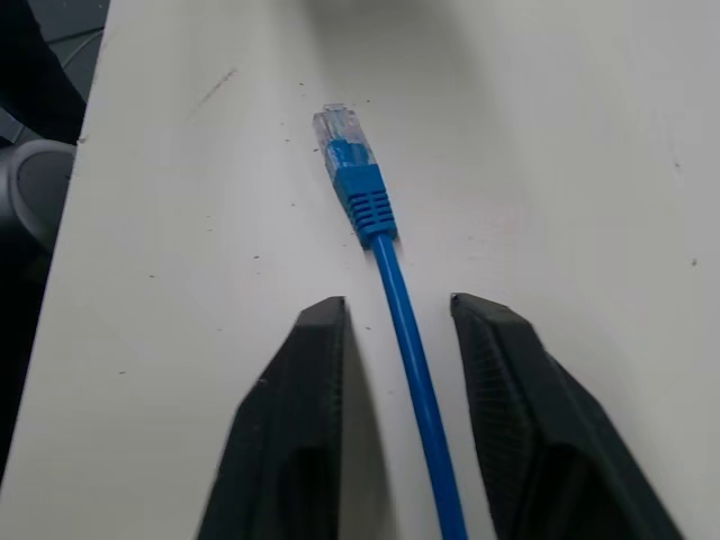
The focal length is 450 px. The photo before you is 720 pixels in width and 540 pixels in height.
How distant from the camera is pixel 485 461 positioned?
7.9cm

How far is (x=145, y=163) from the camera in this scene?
0.128 metres

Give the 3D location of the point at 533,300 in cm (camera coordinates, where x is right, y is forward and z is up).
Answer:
(4.3, 10.7, -0.7)

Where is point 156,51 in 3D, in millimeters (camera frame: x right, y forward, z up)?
(-67, 150, 74)

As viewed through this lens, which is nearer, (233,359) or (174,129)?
(233,359)

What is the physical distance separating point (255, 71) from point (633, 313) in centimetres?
12.9

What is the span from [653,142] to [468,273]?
7.0 centimetres

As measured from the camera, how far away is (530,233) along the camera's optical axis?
0.380 feet

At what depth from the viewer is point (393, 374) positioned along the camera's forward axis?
0.099m

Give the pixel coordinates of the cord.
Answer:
(387,271)

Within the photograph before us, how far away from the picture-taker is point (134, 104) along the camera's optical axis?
0.452ft

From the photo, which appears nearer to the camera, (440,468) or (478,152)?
(440,468)

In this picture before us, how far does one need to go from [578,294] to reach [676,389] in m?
0.029

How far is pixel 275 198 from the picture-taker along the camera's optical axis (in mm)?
121

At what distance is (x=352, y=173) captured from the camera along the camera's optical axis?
0.110m

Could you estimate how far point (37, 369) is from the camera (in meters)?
0.107
